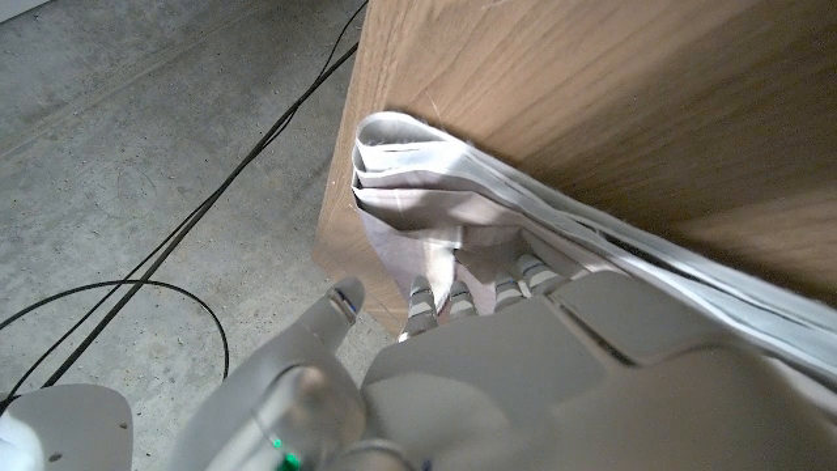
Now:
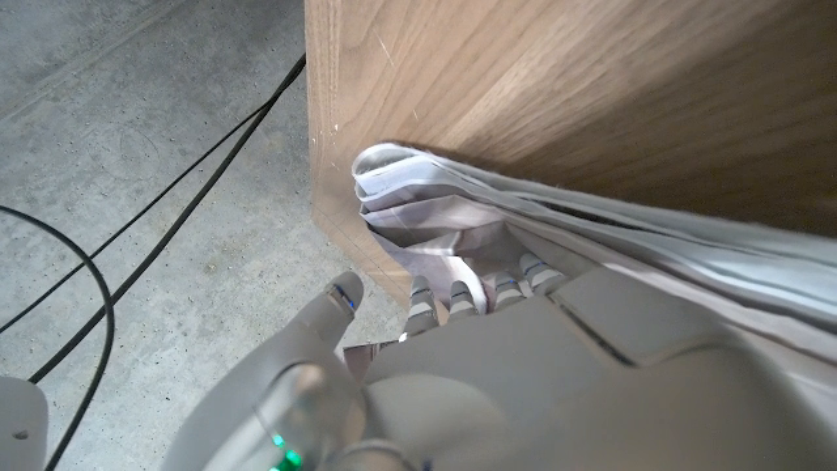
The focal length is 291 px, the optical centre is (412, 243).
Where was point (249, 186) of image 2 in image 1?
[247, 222]
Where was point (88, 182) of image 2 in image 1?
[79, 220]
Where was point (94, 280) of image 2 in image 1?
[76, 323]
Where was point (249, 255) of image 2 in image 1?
[244, 294]
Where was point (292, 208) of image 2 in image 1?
[290, 245]
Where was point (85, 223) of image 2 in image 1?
[73, 262]
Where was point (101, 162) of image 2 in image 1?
[95, 200]
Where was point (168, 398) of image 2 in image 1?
[148, 454]
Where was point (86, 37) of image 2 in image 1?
[91, 79]
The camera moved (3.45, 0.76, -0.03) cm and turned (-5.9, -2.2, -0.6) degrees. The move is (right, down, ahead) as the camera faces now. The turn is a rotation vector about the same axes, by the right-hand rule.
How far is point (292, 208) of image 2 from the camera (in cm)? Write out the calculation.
Same point in image 1: (290, 245)
Lens distortion: small
With the camera's turn undone = (290, 245) rotated by (5.9, 2.2, 0.6) degrees = (303, 214)
Shift in x = 303 - 292 = 11 px
Pixels from centre = 303 - 412 = -109 px
Depth = (focal length × move right - pixels from centre × move ahead) / shift = (291 × 3.45 - (-109) × (-0.03)) / 11 = (1003.95 - 3.27) / 11 = 1000.68 / 11 = 91.0 cm
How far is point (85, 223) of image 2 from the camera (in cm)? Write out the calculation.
Same point in image 1: (73, 262)
Lens distortion: small
With the camera's turn undone = (73, 262) rotated by (5.9, 2.2, 0.6) degrees = (98, 228)
Shift in x = 98 - 85 = 13 px
Pixels from centre = 98 - 412 = -314 px
Depth = (focal length × move right - pixels from centre × move ahead) / shift = (291 × 3.45 - (-314) × (-0.03)) / 13 = (1003.95 - 9.42) / 13 = 994.53 / 13 = 76.5 cm
